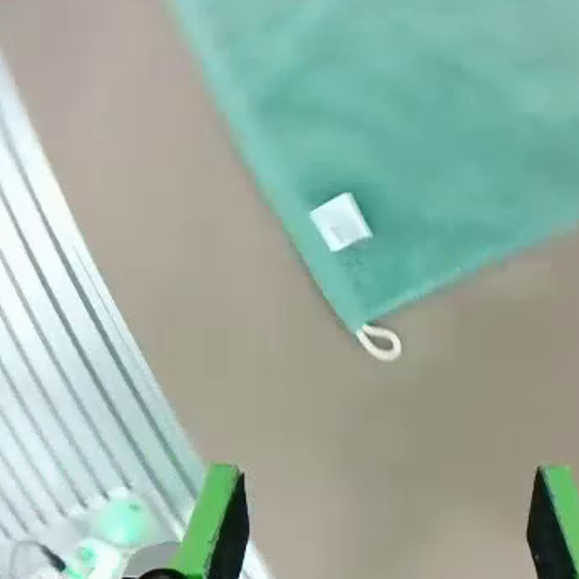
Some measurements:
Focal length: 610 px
To put the white label at <338, 221> where the green towel at <499, 82> is, should it go right or left in the photo?

Right

I'm curious, is the white label at <338, 221> narrower than 15mm?

No

Considering only the vertical axis of the image, is the white label at <338, 221> down or up from the green towel at <499, 82>?

Down

